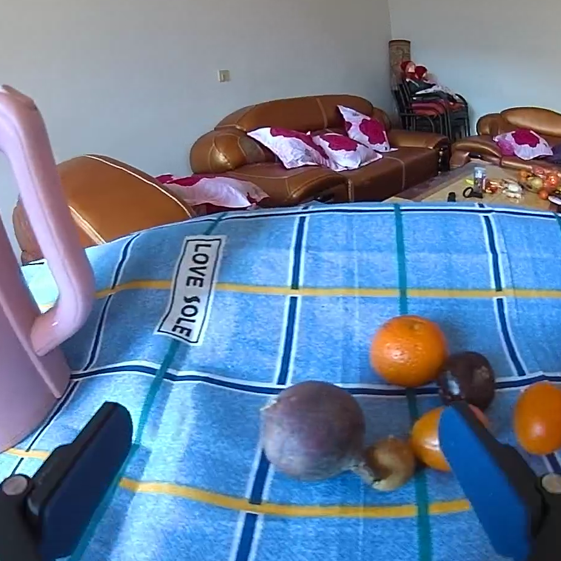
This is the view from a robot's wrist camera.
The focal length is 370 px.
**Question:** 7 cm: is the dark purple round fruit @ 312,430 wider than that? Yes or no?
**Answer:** no

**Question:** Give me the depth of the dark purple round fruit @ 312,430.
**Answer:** 145 mm

